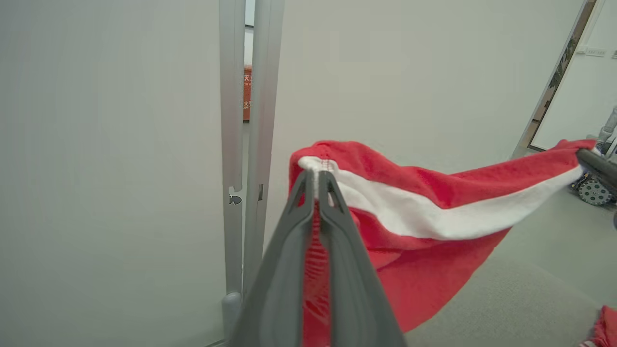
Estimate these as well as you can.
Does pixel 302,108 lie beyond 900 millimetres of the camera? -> nope
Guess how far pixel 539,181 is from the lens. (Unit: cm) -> 18.5
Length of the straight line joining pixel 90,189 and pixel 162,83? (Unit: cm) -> 17.3
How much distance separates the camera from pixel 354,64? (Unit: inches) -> 16.0
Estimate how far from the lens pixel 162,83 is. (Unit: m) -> 0.293
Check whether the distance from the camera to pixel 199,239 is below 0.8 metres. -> yep
